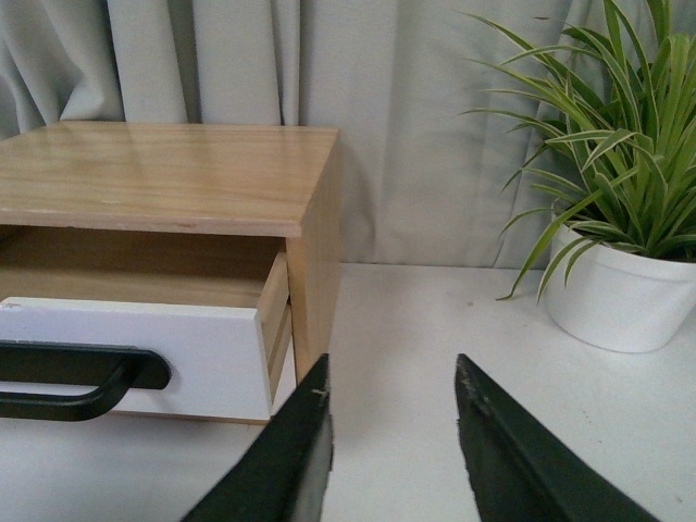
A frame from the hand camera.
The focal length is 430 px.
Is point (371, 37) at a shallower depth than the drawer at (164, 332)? No.
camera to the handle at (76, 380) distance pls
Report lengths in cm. Its depth is about 24 centimetres.
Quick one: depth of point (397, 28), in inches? 19 inches, roughly.
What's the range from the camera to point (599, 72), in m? Point (599, 72) sits about 0.48 metres away.
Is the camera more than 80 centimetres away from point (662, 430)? No.
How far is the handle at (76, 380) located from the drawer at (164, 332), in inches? Estimated: 3 inches.
